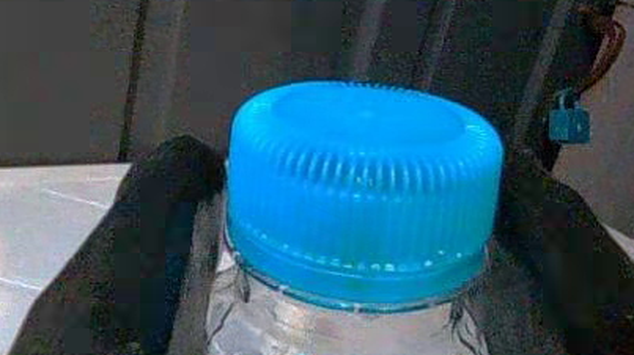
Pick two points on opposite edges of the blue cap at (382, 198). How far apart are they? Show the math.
Real size ≈ 3.0 cm
Edge pixels: (229, 180), (494, 212)
Apparent size = √((494 − 229)² + (212 − 180)²) = 267 px
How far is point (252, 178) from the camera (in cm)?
7.1
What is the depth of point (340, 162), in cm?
6.5
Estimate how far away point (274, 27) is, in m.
0.54
